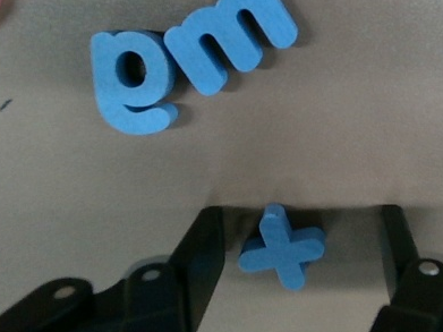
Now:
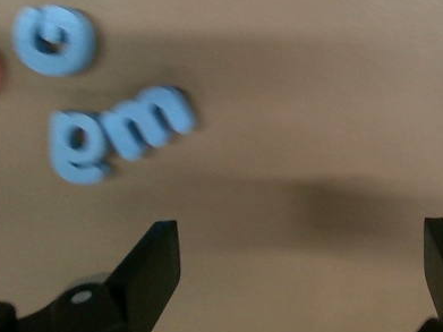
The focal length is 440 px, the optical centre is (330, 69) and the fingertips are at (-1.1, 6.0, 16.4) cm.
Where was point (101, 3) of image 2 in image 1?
out of view
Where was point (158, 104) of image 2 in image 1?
[248, 8]
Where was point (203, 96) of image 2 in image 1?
out of view
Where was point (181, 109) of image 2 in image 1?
[281, 14]
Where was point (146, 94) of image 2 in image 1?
out of view
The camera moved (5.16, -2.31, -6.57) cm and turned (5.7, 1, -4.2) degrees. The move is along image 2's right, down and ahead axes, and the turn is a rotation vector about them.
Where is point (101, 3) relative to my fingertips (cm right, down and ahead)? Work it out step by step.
Match in image 1: out of view, so can't triangulate
Estimated depth ≈ 20.1 cm
Right of the camera = (x - centre x) * depth / focal length = (101 - 330) * 20.1 / 440 = -10.5 cm
Down from the camera = (y - centre y) * depth / focal length = (3 - 69) * 20.1 / 440 = -3.0 cm
From the fingertips = (right, down, depth) - fingertips = (-10.5, -3.0, 20.1) - (-1.1, 6.0, 16.4) = (-9.4, -9.0, 3.7) cm
Would the fingertips close on that exact spot? no
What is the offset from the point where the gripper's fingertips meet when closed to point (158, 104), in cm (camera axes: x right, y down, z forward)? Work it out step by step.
Match in image 1: (248, 8)
Lens distortion: small
Without the rotation = (248, 8) rotated by (-5.7, -1, 4.2) degrees = (244, 46)
Shift in x = 244 - 158 = 86 px
Pixels from centre = 244 - 330 = -86 px
Depth = (focal length * move right - pixels from centre * move ahead) / shift = (440 * 5.16 - (-86) * (-6.57)) / 86 = (2270.4 - 565.02) / 86 = 1705.38 / 86 = 19.8 cm
Right of the camera = (x - centre x) * depth / focal length = (158 - 330) * 19.8 / 440 = -7.7 cm
Down from the camera = (y - centre y) * depth / focal length = (104 - 69) * 19.8 / 440 = 1.6 cm
From the fingertips = (right, down, depth) - fingertips = (-7.7, 1.6, 19.8) - (-1.1, 6.0, 16.4) = (-6.6, -4.4, 3.4) cm
Would the fingertips close on that exact spot? no
